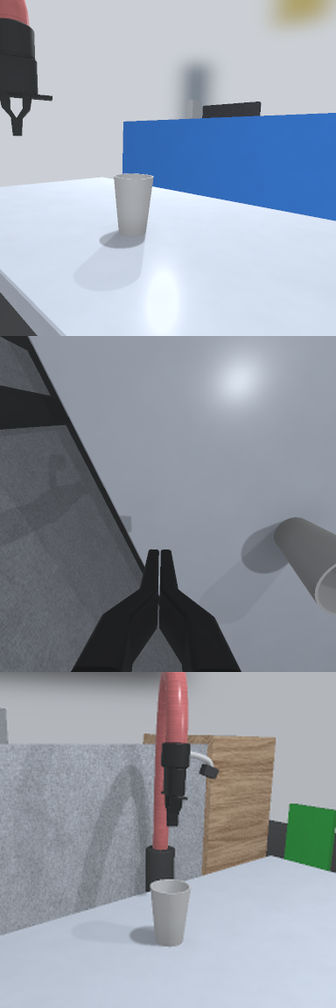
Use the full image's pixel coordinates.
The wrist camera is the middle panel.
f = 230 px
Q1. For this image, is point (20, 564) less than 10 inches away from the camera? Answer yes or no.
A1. No

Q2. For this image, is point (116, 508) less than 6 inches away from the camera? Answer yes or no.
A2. No

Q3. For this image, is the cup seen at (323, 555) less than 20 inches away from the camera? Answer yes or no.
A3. Yes

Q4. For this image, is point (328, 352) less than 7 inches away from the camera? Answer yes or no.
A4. No

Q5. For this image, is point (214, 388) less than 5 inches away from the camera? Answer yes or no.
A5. No

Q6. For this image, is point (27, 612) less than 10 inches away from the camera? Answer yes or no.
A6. No

